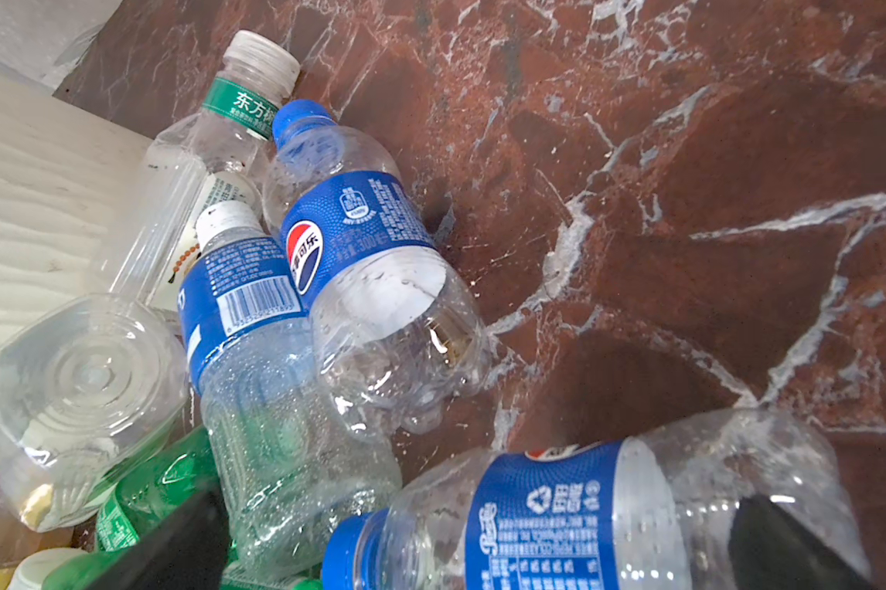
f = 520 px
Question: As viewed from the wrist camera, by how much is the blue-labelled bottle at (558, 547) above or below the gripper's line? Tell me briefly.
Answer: Move 3.3 centimeters down.

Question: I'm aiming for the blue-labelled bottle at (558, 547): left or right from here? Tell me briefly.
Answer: My answer: right.

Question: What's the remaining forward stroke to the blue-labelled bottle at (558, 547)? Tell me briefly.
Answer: I'd say 1.6 centimeters.

